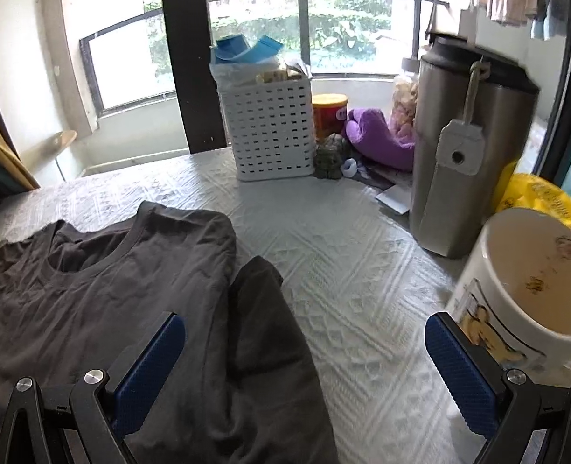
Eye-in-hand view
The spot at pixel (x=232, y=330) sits 175mm from the camera.
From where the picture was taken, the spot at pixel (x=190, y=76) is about 374mm away.
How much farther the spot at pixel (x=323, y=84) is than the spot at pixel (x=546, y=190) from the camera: 1391mm.
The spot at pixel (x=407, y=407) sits 135mm from the camera.
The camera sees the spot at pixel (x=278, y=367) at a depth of 152mm.
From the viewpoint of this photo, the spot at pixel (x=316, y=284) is 215mm away.
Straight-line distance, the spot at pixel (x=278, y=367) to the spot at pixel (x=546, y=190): 295mm.
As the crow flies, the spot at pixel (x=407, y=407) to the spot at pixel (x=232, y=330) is 119mm.
